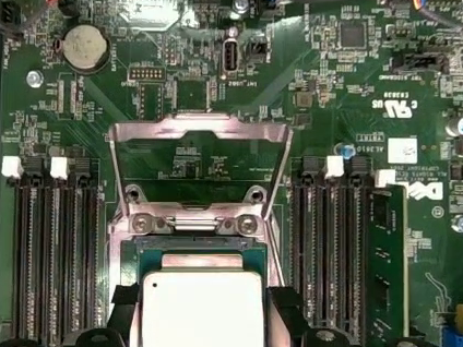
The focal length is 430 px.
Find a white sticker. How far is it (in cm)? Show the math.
Pixel: (401, 148)
Endpoints: (388, 150), (416, 150)
Size in the image = 416 - 388 = 28 px
True size ~ 1.3 cm
Distance from the camera = focal length * true size / size in the image = 430 * 1.3 / 28 = 20.0 cm
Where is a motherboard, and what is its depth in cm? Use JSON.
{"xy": [389, 114], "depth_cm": 19.6}
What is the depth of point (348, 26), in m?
0.199
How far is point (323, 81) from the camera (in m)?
0.198
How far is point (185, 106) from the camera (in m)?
0.198
